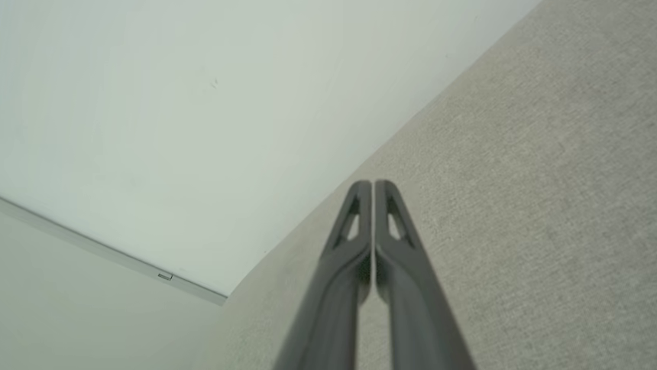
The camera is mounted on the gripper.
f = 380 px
Question: How much farther into the scene does point [72, 9] lie than point [588, 204] (cm)? Tell me briefly.
Answer: Looks like 48 cm.

Question: How much farther into the scene does point [584, 39] lie than point [608, 264] (cm)? Tell me briefly.
Answer: Looks like 9 cm.

Question: How much farther into the scene does point [114, 8] lie than point [593, 40] (cm)? Tell me briefly.
Answer: Looks like 40 cm.

Question: Is point [389, 154] less than 30 cm from the camera? (Y/N)
Answer: N

